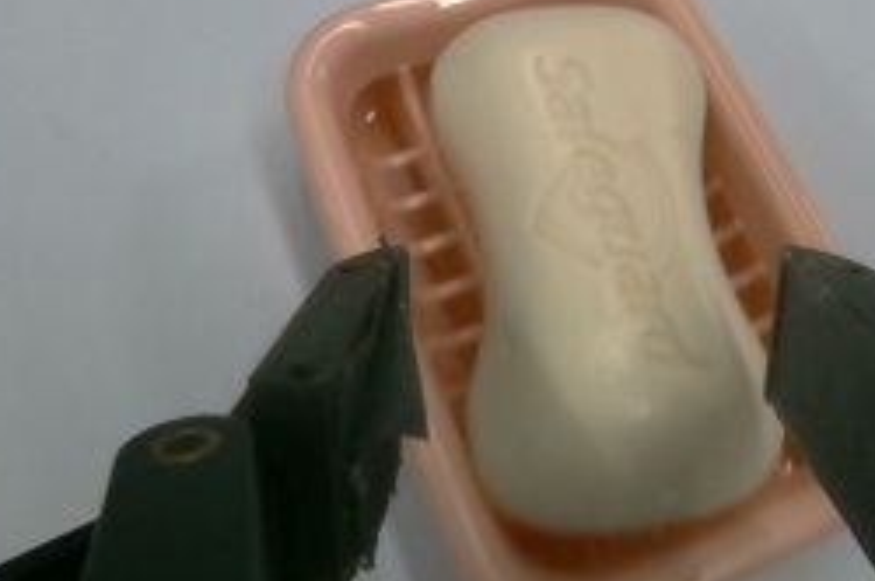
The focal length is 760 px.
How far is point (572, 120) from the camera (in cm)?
13.2
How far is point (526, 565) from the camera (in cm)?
12.2
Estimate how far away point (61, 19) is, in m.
0.177
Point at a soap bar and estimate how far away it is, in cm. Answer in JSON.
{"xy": [624, 435], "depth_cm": 11.5}
